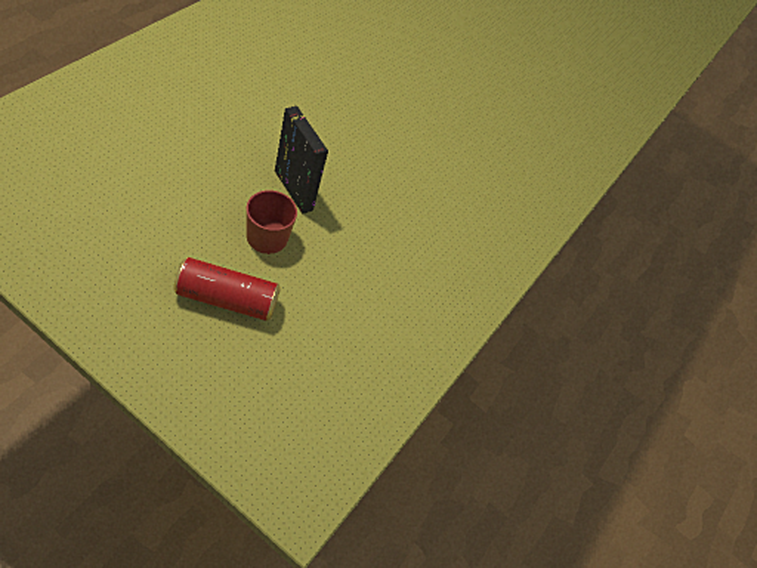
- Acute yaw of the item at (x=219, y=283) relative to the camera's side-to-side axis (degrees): 11
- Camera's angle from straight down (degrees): 36
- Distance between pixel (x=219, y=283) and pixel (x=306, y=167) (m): 0.22
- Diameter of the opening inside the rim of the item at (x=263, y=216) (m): 0.07
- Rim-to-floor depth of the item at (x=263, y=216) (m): 0.06
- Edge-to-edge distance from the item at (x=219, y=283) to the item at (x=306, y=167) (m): 0.16
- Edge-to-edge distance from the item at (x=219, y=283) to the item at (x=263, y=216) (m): 0.06
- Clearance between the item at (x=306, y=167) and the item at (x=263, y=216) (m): 0.04
